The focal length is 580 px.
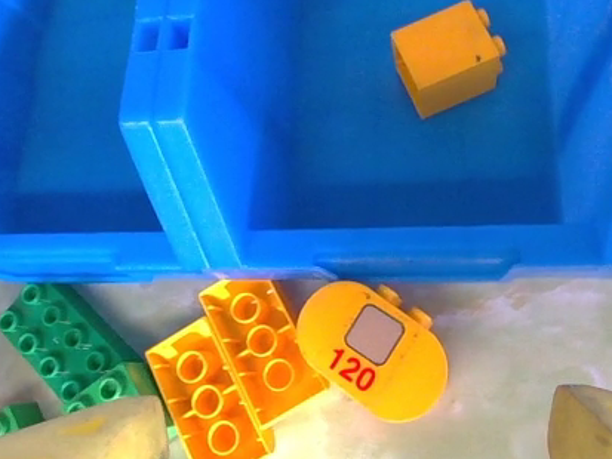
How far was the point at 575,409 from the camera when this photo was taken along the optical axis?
0.268 feet

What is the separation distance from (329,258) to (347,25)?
142 millimetres

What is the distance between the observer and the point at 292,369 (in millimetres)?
242

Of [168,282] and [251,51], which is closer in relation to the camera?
[251,51]

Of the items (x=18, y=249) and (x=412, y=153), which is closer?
(x=18, y=249)

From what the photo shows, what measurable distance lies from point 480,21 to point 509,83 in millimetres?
38

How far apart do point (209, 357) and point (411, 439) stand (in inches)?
3.63

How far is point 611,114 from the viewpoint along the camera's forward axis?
6.78 inches

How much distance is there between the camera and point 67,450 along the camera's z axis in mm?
76

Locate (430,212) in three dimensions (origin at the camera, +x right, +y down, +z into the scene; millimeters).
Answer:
(57, -8, 262)

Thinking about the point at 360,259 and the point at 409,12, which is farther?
the point at 409,12

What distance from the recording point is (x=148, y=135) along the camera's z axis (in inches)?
7.21

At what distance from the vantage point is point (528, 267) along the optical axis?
0.645ft

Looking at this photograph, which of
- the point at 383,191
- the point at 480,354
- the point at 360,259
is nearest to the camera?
the point at 360,259

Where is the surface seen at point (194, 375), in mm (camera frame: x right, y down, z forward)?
(-48, 63, 258)

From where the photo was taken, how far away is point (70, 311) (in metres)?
0.277

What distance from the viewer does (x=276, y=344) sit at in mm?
246

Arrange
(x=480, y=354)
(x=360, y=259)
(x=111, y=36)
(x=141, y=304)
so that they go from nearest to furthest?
(x=360, y=259) → (x=480, y=354) → (x=141, y=304) → (x=111, y=36)

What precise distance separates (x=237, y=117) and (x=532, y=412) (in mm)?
168

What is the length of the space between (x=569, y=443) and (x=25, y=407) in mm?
266

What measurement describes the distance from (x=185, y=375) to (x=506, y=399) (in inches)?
5.33

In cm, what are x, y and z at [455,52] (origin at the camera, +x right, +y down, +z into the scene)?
(6.5, -7.7, 24.3)

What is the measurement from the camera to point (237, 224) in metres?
0.217
